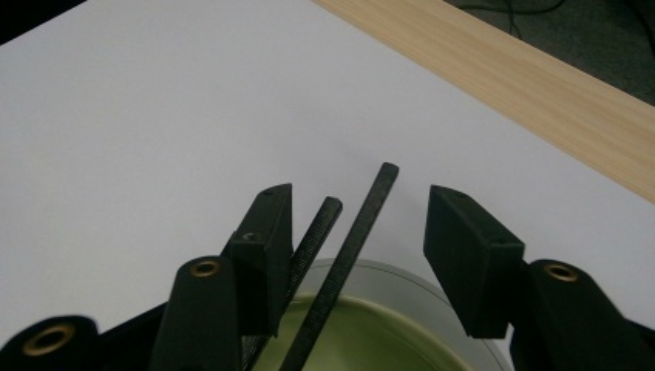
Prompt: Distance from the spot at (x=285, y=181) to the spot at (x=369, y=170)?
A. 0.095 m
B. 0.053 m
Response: B.

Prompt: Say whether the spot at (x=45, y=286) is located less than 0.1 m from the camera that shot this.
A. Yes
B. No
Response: B.

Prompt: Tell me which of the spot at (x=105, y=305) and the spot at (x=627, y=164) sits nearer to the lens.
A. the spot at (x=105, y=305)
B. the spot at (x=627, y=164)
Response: A.

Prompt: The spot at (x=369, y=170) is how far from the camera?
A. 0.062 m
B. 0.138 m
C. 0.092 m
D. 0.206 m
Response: D.

